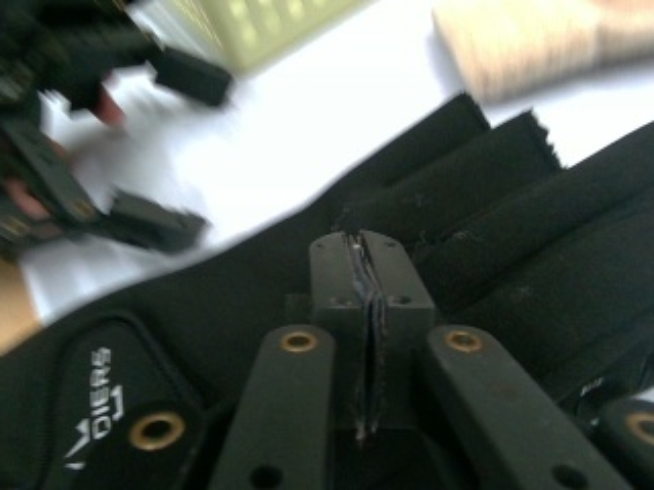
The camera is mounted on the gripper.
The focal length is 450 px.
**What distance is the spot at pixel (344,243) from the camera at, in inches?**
4.4

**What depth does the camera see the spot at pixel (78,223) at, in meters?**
0.162

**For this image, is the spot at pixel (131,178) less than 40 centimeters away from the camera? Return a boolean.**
true

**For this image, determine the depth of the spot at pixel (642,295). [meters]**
0.114

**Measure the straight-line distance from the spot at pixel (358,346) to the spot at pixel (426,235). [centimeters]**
9.7

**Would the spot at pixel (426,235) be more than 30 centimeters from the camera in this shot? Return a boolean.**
false

